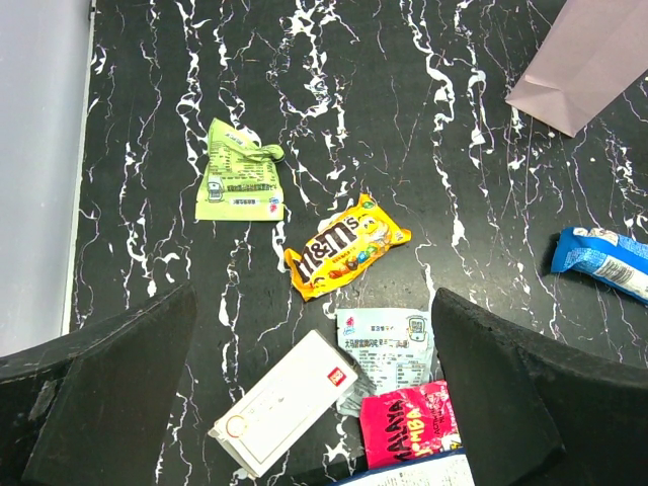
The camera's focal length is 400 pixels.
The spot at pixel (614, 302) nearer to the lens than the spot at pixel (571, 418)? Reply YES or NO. NO
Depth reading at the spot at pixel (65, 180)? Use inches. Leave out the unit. 16.3
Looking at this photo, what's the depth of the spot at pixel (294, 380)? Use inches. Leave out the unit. 12.9
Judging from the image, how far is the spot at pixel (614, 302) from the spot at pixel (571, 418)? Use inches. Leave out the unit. 15.5
